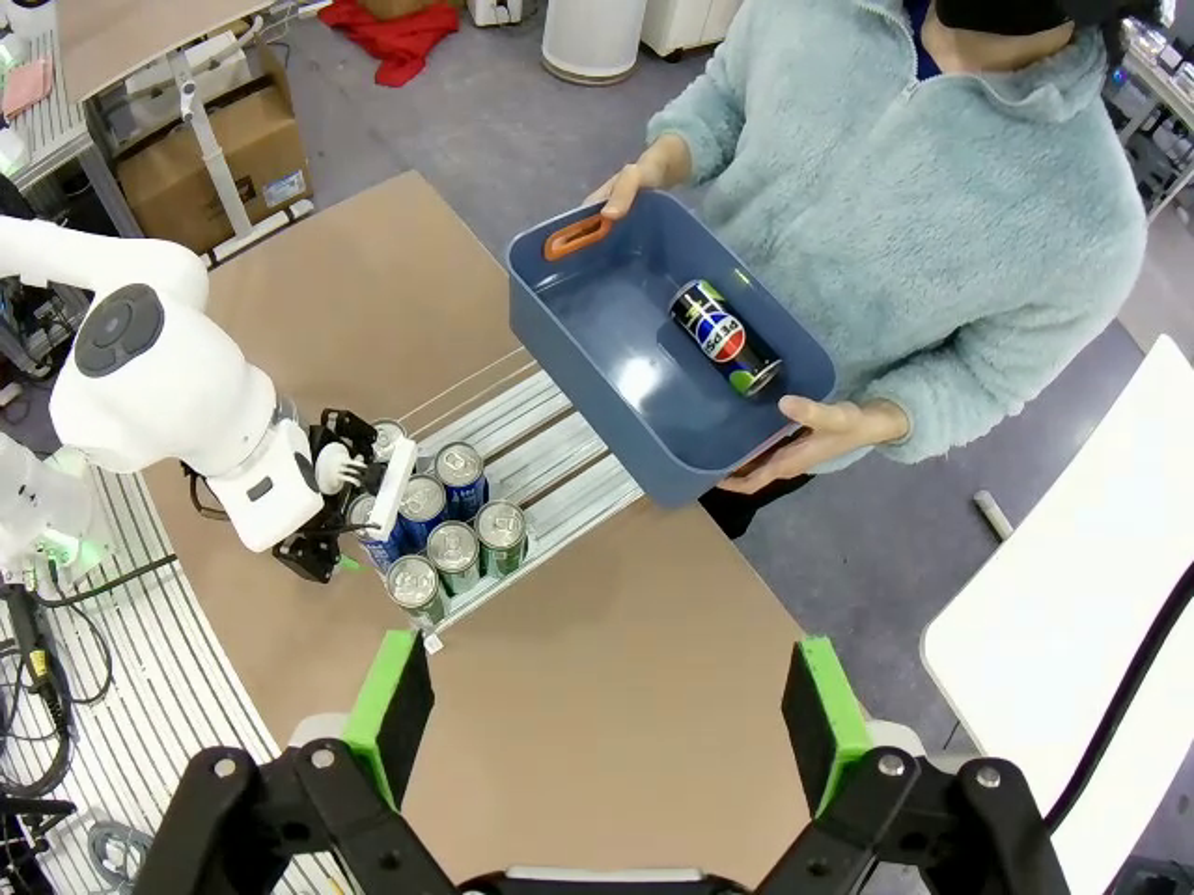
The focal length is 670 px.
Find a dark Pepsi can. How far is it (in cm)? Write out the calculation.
Position in the image: (749, 364)
Edges: (681, 292), (766, 384)
Span in the image = √((766 - 681)² + (384 - 292)²) = 125 px
Physical span ≈ 13.0 cm
Depth = focal length · physical span / span in the image = 670 · 13.0 / 125 = 69.7 cm
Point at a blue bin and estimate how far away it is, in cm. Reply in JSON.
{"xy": [590, 317], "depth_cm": 70.9}
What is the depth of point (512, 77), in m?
2.411
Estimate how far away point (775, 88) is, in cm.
58.9
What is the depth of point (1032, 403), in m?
2.136
